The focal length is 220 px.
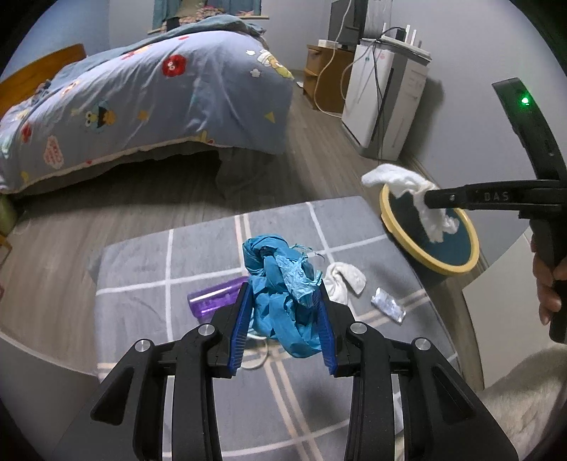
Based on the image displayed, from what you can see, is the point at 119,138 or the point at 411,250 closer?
the point at 411,250

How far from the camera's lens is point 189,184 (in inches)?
29.79

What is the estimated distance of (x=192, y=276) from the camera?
0.954ft

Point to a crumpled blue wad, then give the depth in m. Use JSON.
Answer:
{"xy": [279, 283], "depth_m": 0.106}

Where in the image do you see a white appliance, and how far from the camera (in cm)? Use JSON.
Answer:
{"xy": [386, 103], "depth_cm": 76.8}

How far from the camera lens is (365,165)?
953 mm

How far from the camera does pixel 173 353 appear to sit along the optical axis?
6.4cm

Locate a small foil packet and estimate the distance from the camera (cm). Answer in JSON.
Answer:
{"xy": [388, 304], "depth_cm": 27.2}

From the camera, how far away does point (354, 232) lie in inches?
14.29

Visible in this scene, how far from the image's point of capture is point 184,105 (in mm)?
498

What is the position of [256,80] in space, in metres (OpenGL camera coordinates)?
(-0.074, 0.413, -0.478)

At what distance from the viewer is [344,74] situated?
1.121 meters

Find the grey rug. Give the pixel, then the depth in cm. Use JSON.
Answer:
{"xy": [141, 269], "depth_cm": 28.3}

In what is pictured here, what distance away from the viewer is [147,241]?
315 mm

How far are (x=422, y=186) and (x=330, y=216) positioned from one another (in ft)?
0.669

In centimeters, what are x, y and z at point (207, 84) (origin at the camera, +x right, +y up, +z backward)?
(-20.7, 40.7, -46.5)

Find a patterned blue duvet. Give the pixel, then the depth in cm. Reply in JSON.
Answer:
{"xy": [141, 106], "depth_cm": 46.8}

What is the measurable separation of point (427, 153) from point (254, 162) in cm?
82.4

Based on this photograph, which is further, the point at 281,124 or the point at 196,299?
the point at 281,124

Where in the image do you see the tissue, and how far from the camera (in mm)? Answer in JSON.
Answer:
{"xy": [407, 181], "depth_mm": 202}

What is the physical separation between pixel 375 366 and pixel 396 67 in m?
1.036

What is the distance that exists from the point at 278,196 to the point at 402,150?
2.607ft

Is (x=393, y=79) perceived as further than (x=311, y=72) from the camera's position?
No
